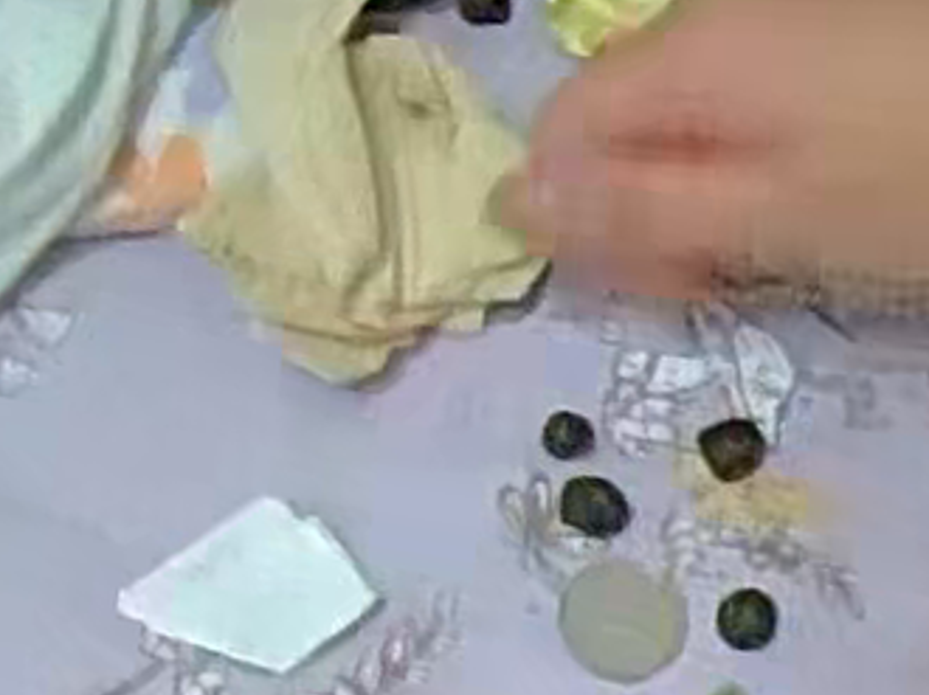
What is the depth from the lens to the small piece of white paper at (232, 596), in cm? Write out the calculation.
Opposite edges: (149, 634), (317, 518)
Actual size across the view ~ 4.0 cm
Apparent size = sqrt((317 - 149)**2 + (634 - 518)**2) = 204 px
Focal length ~ 2010 px
Distance = focal length * actual size / apparent size = 2010 * 4.0 / 204 = 39.4 cm
